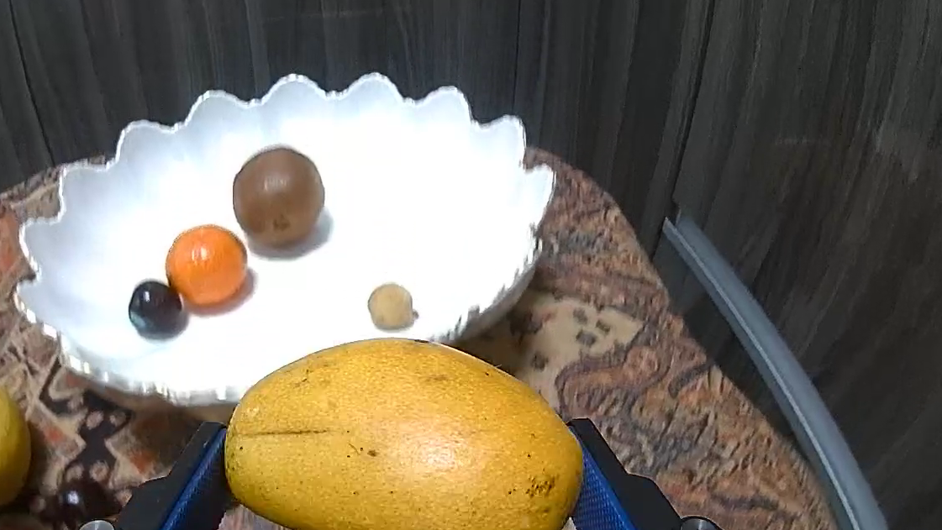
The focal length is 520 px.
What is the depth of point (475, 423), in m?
0.091
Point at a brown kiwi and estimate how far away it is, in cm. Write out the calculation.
Position in the image: (277, 188)
Edges: (234, 212), (322, 183)
Size in pixels = √((322 − 234)² + (212 − 183)²) = 93 px
True size ≈ 5.3 cm
Depth = focal length × true size ÷ size in pixels = 520 × 5.3 ÷ 93 = 29.6 cm
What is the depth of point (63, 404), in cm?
22.3
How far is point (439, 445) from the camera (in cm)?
8.8
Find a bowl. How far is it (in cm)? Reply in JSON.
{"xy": [436, 207], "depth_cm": 31.1}
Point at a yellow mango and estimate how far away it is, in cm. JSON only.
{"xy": [403, 453], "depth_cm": 8.8}
